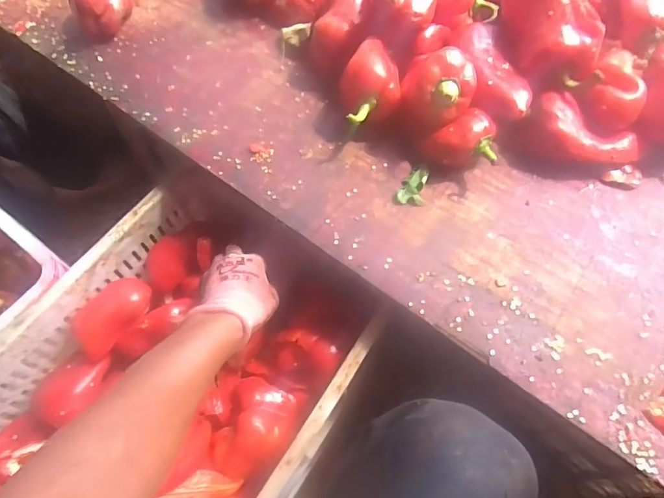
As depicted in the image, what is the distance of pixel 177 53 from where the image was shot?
644mm

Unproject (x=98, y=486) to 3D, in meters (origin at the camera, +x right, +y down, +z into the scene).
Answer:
(-0.141, 0.144, 0.269)

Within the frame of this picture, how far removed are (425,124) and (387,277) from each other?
184mm

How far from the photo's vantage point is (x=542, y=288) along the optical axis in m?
0.445

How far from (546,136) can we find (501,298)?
0.613ft

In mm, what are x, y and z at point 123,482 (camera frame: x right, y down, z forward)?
(-133, 149, 284)

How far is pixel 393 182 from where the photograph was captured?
513 millimetres

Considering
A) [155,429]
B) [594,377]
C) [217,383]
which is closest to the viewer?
[155,429]

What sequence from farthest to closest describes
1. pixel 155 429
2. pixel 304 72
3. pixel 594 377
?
pixel 304 72 > pixel 594 377 > pixel 155 429

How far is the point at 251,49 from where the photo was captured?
640mm

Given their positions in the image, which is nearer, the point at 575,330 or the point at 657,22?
the point at 575,330

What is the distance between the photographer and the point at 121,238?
22.78 inches

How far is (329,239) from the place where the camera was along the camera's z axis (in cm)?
47.9

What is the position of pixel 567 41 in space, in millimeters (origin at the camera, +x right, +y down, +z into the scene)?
(250, -221, 473)

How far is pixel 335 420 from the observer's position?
569 mm

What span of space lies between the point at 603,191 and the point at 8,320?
2.279 feet

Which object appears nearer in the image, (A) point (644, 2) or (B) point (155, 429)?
(B) point (155, 429)

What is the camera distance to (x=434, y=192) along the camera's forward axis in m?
0.509

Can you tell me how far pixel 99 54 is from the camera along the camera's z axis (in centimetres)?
64.7

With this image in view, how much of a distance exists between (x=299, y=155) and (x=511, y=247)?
264 mm

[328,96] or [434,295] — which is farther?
[328,96]

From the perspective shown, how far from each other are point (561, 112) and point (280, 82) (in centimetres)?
35.0

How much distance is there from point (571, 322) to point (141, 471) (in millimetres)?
387
